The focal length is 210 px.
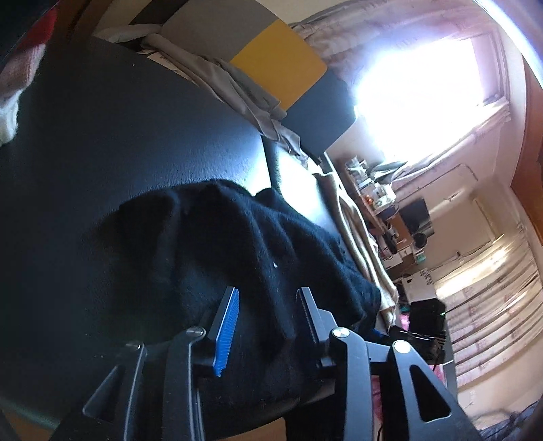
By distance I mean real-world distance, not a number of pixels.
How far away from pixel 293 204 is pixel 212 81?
55.7 centimetres

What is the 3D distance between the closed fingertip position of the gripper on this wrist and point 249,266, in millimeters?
33

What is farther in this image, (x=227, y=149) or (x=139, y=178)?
(x=227, y=149)

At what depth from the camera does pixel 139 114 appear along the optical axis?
20.2 centimetres

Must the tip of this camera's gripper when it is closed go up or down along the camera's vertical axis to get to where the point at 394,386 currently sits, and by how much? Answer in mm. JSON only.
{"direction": "down", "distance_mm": 22}

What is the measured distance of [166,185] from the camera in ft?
0.64

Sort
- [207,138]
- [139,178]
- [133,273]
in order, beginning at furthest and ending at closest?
[207,138]
[139,178]
[133,273]

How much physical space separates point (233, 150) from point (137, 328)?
30.9cm

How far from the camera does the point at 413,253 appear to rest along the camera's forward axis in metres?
2.36

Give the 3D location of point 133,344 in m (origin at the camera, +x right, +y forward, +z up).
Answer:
(-0.056, 0.065, -0.046)

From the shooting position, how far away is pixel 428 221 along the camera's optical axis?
7.608 ft

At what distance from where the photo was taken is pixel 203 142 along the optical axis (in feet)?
0.92

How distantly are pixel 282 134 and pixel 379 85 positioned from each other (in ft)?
2.98

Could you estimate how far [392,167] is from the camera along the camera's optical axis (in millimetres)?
1601

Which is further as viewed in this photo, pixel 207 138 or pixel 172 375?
pixel 207 138

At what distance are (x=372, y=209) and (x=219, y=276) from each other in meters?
1.79

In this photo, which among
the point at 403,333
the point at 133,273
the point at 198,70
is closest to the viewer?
the point at 133,273

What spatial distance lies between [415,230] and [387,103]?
1978 mm

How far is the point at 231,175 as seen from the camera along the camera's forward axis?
11.56 inches

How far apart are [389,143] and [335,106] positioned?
2.667 ft

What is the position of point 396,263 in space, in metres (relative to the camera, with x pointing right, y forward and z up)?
(1.668, 2.325, -0.377)

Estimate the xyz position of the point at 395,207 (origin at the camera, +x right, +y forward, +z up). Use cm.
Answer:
(146.0, 205.2, 30.5)

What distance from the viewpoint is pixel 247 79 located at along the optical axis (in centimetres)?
68.7

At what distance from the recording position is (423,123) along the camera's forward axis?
121.0 centimetres

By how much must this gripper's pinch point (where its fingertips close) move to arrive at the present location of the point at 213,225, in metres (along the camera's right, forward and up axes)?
(-0.044, 0.035, 0.042)

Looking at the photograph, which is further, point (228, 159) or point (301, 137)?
point (301, 137)

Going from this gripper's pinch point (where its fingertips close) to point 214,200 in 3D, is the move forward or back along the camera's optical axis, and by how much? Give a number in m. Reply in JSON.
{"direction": "forward", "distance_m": 0.041}
